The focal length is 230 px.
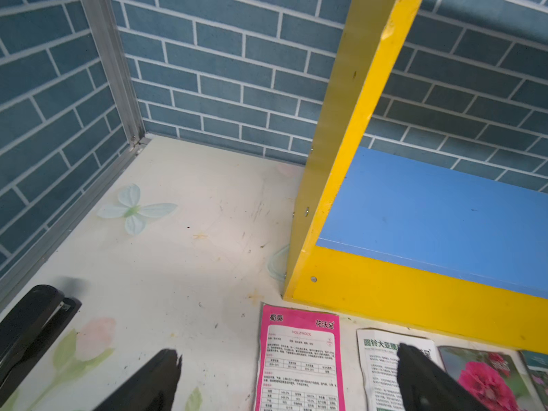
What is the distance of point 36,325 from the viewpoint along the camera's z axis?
247 mm

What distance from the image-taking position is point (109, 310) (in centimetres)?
29.7

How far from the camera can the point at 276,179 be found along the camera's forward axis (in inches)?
20.16

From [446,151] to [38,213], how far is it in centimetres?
81.4

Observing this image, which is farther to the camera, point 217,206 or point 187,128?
point 187,128

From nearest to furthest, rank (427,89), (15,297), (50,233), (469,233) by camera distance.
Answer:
(469,233), (15,297), (50,233), (427,89)

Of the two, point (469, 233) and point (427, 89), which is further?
point (427, 89)

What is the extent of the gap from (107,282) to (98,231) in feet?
0.30

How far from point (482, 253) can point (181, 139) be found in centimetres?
63.9

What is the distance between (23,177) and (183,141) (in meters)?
0.27

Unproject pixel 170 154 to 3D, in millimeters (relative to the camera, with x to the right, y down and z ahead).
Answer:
(-226, -101, 526)

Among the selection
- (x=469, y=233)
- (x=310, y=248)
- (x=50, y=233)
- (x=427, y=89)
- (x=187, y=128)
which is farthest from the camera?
(x=187, y=128)

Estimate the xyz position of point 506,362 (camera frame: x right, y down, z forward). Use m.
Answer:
(0.344, 0.217, 0.308)

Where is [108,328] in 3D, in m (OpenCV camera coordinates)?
(-0.200, 0.140, 0.283)

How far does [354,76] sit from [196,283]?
0.30 metres

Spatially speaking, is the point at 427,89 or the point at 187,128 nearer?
the point at 427,89

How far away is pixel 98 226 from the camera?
0.38 m

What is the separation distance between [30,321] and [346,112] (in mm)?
358

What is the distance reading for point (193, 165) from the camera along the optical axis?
509mm

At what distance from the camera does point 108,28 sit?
46.6 cm

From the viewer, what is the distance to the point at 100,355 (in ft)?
0.87

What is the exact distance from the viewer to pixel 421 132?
0.51 meters

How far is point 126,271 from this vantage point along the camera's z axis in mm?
333
